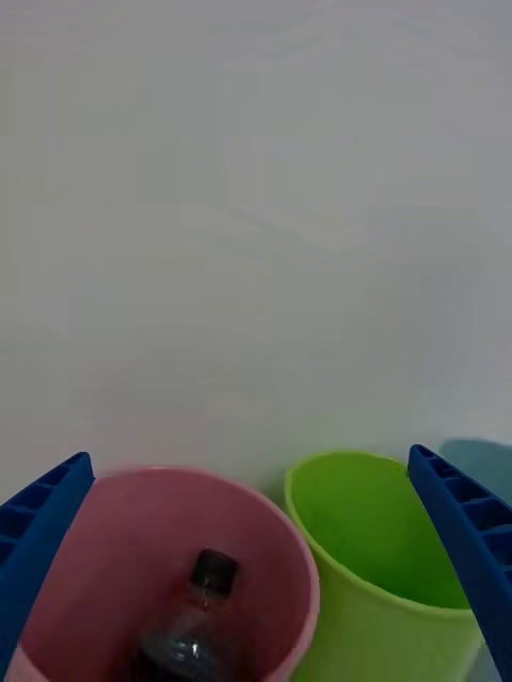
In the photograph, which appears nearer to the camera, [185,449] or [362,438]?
[185,449]

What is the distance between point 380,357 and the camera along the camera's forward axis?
38.3cm

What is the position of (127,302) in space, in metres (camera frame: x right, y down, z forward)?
(-0.084, -0.027, 0.279)

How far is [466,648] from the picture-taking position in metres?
0.249

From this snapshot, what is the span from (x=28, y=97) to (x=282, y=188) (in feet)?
0.544

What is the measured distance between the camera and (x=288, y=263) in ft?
1.038

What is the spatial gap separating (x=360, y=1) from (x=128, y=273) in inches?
10.08

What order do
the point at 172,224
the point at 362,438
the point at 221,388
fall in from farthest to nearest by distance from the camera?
1. the point at 362,438
2. the point at 221,388
3. the point at 172,224

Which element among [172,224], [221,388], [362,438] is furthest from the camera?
[362,438]

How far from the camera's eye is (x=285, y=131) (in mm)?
296

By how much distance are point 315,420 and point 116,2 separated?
0.332 meters

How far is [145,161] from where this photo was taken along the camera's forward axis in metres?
0.265

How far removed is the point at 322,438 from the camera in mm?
387

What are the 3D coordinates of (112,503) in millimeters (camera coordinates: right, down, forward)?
(-98, 111, 288)

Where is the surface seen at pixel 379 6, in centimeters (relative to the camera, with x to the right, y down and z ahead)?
(9.1, -24.6, 30.3)

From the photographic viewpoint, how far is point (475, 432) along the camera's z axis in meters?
0.478

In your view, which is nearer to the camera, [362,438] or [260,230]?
[260,230]

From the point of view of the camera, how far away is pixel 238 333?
1.044 ft

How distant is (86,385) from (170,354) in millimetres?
60

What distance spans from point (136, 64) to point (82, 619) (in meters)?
0.359

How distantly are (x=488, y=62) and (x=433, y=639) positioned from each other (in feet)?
1.392

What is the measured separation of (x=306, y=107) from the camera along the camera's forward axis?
299 millimetres
